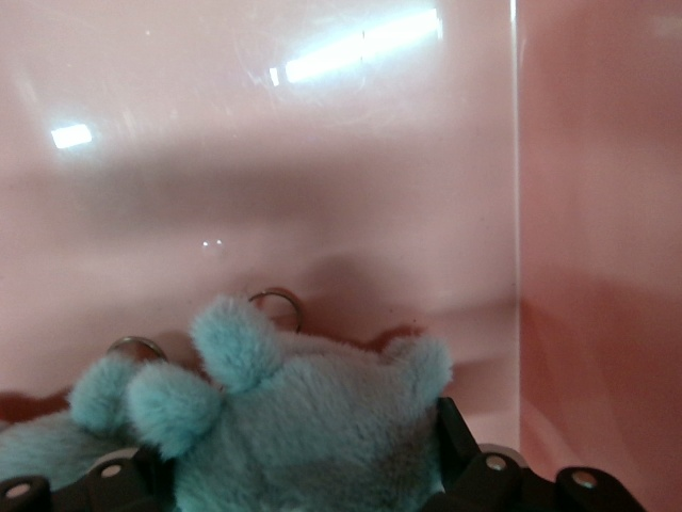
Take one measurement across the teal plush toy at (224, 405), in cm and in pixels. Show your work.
Physical span ≈ 12.0 cm
Opposite edges: (73, 391), (433, 426)
Apparent span = sqrt((433 - 73)^2 + (426 - 391)^2) = 362 px
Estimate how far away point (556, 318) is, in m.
0.14
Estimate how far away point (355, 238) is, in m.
0.15
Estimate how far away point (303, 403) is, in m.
0.12
